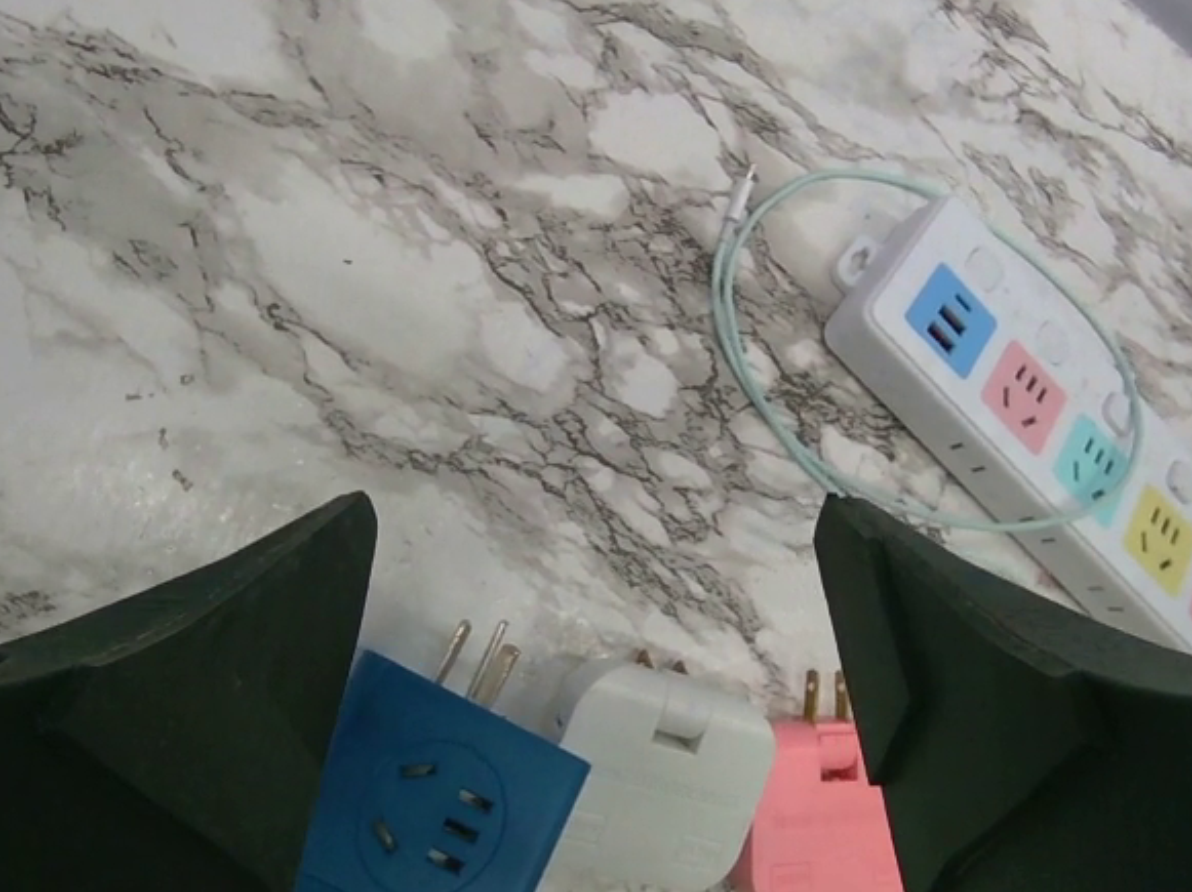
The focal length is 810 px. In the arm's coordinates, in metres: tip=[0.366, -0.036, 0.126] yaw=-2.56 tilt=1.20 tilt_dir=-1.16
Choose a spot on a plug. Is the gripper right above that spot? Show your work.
Plug: at (442, 802)
Going straight down, the gripper lands at: (479, 570)
Gap right in the image: about -0.017 m
Gap up in the image: about -0.056 m
Image right, in the arm's axes = (cos(yaw), sin(yaw)) = (cos(-2.56), sin(-2.56)) = (-0.836, -0.549)
Image up, in the arm's axes = (-sin(yaw), cos(yaw)) = (0.549, -0.836)
Move = gap right * image right + gap up * image up = -0.017 * (-0.836, -0.549) + (-0.056) * (0.549, -0.836) = (-0.017, 0.056) m
Target = tip + move = (0.366, -0.036) + (-0.017, 0.056) = (0.349, 0.020) m
Distance to move = sqrt((-0.017)^2 + 0.056^2) = 0.059 m
Lined up (within 0.02 m)? 0.059 >= 0.02, so no
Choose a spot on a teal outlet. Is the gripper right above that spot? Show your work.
Teal outlet: at (1090, 464)
Going straight down, the gripper lands at: (479, 570)
Gap right in the image: about 0.230 m
Gap up in the image: about 0.045 m
Image right, in the arm's axes = (cos(yaw), sin(yaw)) = (cos(-2.56), sin(-2.56)) = (-0.836, -0.549)
Image up, in the arm's axes = (-sin(yaw), cos(yaw)) = (0.549, -0.836)
Move = gap right * image right + gap up * image up = 0.230 * (-0.836, -0.549) + 0.045 * (0.549, -0.836) = (-0.168, -0.164) m
Target = tip + move = (0.366, -0.036) + (-0.168, -0.164) = (0.198, -0.200) m
Distance to move = sqrt((-0.168)^2 + (-0.164)^2) = 0.235 m
Lined up (within 0.02 m)? 0.235 >= 0.02, so no
